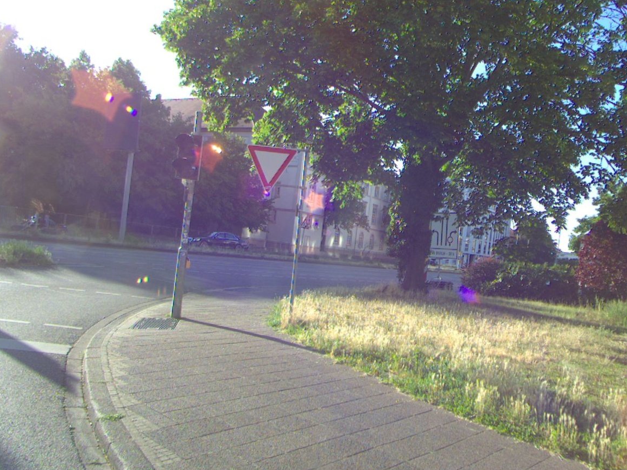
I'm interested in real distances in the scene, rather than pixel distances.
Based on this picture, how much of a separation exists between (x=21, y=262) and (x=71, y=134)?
28.0m

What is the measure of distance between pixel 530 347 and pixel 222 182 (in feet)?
139

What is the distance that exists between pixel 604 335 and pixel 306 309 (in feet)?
21.1

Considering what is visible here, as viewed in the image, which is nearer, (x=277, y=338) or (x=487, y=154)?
(x=277, y=338)

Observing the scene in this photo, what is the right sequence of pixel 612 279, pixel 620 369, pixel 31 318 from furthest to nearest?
pixel 612 279 → pixel 31 318 → pixel 620 369

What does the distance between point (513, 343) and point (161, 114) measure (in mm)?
48821

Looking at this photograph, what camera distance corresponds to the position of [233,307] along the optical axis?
11.5 m

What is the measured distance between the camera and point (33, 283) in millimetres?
12563

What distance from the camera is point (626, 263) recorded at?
1485 cm

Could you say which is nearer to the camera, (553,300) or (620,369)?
(620,369)

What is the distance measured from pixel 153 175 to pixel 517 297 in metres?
36.0

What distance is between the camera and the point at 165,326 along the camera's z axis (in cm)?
866

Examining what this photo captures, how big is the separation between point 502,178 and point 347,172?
3128 millimetres

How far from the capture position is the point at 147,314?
33.0 feet

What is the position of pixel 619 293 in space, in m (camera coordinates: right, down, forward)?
(9.71, 1.79, 16.11)

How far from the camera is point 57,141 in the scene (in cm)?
4382

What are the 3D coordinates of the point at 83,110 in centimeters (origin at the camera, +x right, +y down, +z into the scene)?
(-1725, -896, 4294)

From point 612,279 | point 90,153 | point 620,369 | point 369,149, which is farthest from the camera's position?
point 90,153

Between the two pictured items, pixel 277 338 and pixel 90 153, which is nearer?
pixel 277 338

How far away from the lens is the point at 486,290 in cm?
2105

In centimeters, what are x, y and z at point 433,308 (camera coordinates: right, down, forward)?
(291, 172, 1271)

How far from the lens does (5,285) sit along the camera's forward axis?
37.9ft

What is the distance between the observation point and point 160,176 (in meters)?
45.3
